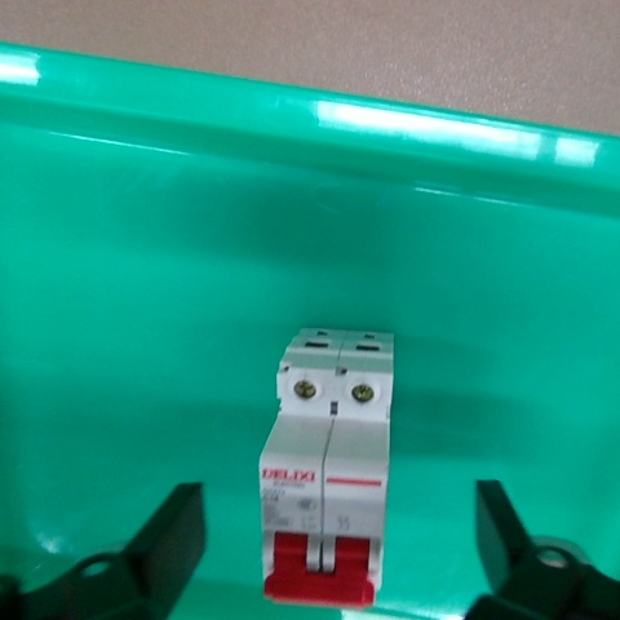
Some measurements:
In this camera frame, the fingers aim at the breaker near (x=328, y=465) once they move up.
